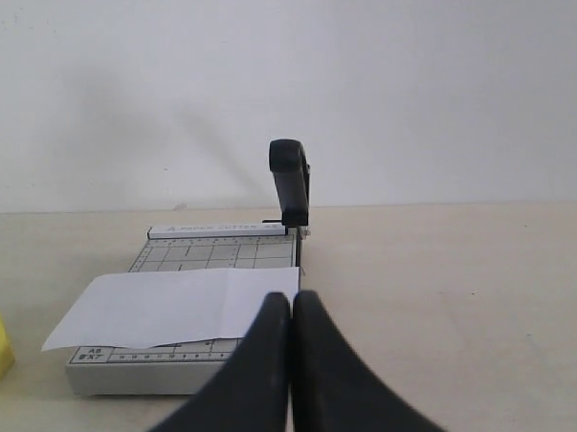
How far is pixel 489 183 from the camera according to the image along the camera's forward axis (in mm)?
664

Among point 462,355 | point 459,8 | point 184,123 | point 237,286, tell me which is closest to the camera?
point 462,355

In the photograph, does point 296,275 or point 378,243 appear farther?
point 378,243

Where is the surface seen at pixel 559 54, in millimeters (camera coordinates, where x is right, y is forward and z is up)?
(331, 574, 199)

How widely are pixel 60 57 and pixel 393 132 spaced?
457 mm

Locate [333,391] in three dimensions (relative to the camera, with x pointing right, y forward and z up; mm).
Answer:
(7, 76, -27)

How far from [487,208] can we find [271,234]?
1.054 feet

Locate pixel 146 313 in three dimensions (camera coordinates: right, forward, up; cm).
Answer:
(-12.7, 43.3, -8.8)

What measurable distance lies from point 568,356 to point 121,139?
0.594 metres

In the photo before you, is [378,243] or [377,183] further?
[377,183]

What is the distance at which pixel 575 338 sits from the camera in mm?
429

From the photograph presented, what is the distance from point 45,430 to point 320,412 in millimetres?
384

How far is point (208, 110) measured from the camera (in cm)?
64.6

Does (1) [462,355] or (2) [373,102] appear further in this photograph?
(2) [373,102]

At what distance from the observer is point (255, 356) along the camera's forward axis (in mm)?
87

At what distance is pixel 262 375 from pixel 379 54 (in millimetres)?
573

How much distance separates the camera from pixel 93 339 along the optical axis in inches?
16.04

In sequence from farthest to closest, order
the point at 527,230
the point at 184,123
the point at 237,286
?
the point at 184,123, the point at 527,230, the point at 237,286

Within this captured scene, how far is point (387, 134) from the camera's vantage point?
641 millimetres

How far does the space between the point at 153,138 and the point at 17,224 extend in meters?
0.245

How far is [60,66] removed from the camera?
24.96 inches

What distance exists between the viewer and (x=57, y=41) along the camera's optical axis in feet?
2.028

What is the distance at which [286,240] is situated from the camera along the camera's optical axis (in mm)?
540
